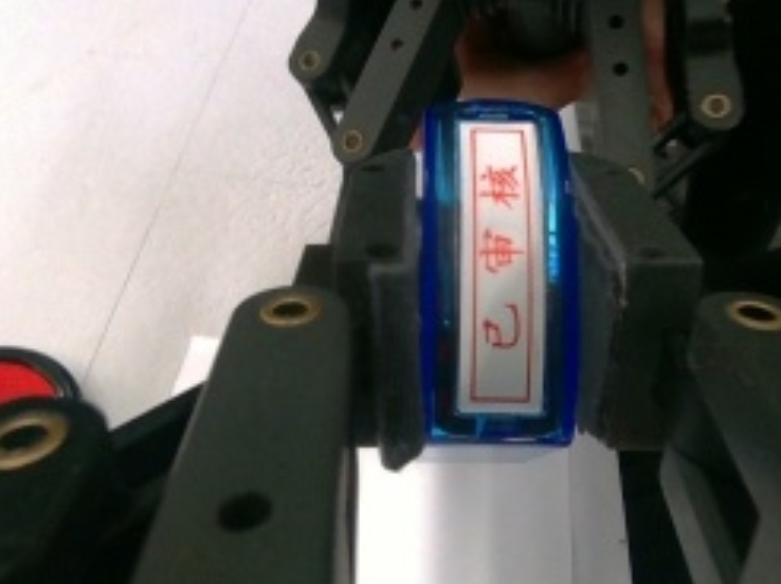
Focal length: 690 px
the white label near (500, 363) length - 4 centimetres
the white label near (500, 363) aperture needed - 1 centimetre
